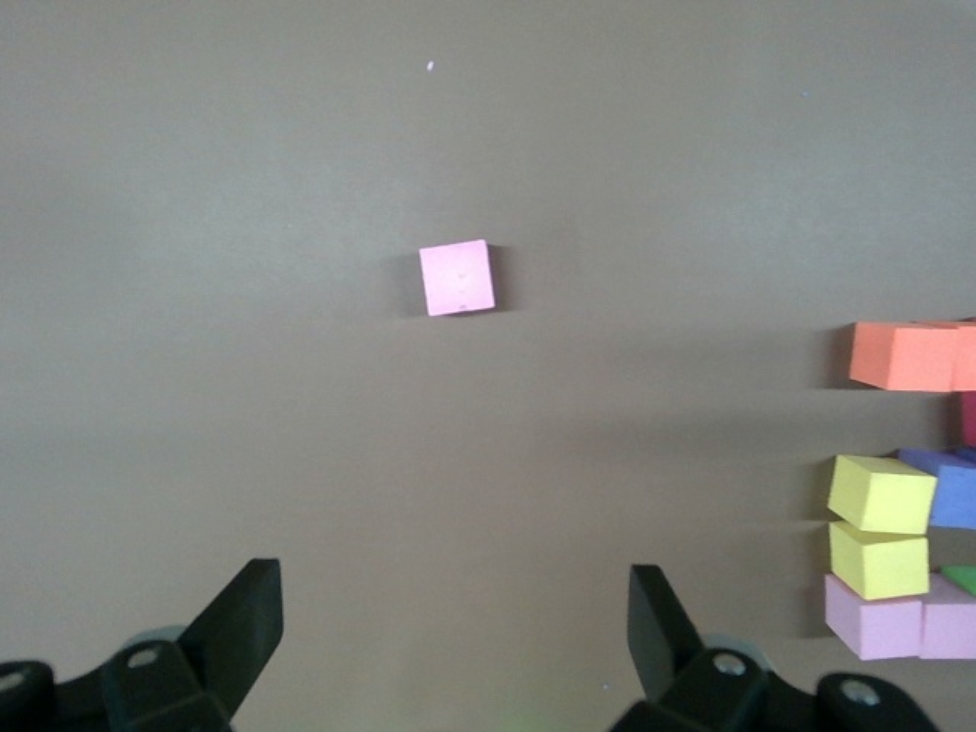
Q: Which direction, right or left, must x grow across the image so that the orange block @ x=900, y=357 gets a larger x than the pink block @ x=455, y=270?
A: Right
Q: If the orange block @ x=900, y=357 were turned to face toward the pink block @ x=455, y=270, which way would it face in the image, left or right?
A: Left
